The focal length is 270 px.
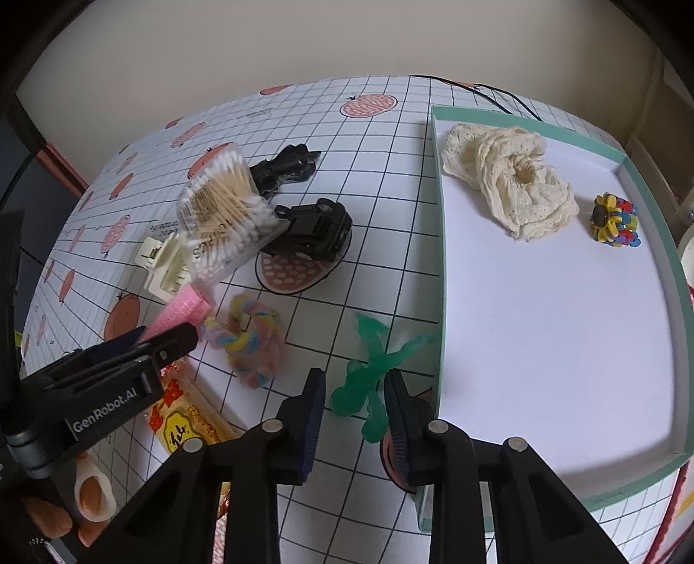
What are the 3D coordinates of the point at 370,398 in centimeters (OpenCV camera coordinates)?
(1.0, 4.8, 13.4)

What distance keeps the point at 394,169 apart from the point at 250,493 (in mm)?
224

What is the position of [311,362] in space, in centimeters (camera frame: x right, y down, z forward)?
(-2.3, 3.3, 14.8)

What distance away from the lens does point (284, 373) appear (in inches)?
5.85

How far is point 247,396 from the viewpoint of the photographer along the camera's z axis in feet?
0.48

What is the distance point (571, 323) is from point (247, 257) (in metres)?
0.21

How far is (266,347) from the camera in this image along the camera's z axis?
0.13 m

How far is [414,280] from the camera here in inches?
6.18

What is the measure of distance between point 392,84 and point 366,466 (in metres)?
0.42

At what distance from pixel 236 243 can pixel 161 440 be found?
13.6 cm

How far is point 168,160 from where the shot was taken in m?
0.31

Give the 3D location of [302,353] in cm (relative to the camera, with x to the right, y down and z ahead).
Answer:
(-2.8, 2.8, 15.1)

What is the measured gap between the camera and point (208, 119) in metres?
0.34

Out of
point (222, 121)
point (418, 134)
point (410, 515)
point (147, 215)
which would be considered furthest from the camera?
point (222, 121)

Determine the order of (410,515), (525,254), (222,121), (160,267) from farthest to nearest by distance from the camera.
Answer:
(222,121), (160,267), (525,254), (410,515)

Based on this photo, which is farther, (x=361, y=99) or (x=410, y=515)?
(x=361, y=99)

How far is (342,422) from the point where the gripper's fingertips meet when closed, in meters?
0.03

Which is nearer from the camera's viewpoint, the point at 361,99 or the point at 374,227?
the point at 374,227

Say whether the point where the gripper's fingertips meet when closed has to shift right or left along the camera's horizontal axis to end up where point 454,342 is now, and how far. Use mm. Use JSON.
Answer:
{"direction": "right", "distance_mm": 54}

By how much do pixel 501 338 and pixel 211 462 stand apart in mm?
146

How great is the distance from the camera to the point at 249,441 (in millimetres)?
69

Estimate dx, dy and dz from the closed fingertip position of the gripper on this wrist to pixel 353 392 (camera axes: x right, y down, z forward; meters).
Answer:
(0.000, 0.009, 0.006)

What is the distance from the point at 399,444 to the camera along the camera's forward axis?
0.08 metres

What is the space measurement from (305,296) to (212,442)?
0.10 m

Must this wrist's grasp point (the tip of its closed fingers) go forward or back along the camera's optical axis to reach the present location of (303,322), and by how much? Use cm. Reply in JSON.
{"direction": "forward", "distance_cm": 3.0}

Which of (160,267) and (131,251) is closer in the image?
(160,267)

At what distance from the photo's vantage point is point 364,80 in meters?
0.29
